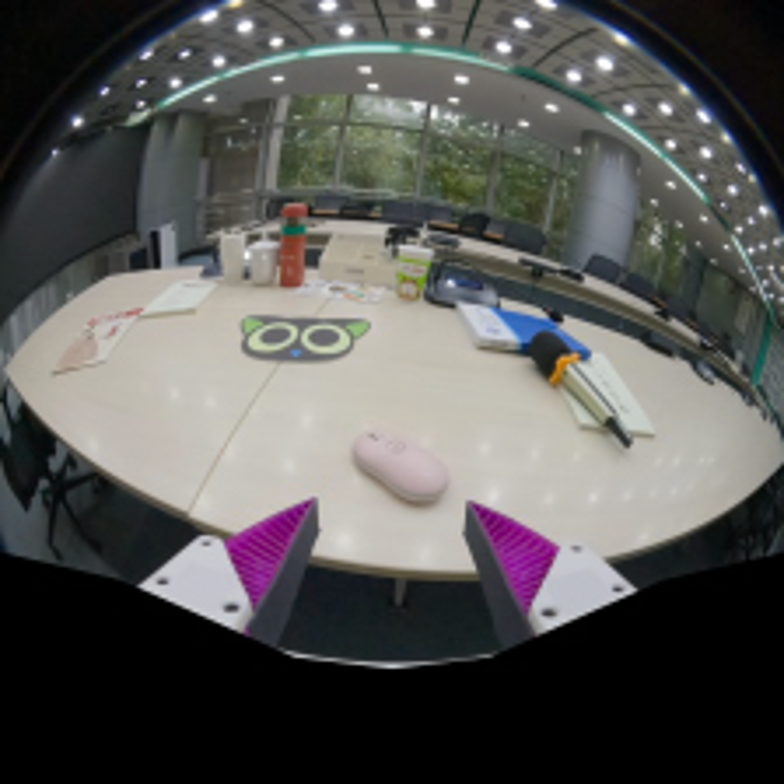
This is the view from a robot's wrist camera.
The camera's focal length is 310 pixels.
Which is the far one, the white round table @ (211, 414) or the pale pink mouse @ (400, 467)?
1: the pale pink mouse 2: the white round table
2
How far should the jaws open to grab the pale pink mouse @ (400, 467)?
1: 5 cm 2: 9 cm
1
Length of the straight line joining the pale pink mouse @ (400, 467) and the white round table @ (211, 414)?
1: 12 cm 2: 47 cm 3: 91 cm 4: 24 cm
4
